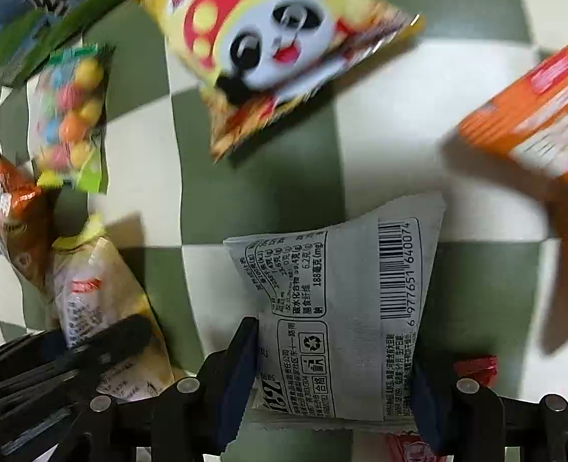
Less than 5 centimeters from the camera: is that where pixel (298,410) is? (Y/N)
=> N
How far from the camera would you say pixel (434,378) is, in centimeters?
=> roughly 7.1 centimeters
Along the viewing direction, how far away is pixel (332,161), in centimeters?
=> roughly 11.7 centimeters
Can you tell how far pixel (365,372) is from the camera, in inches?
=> roughly 3.5 inches
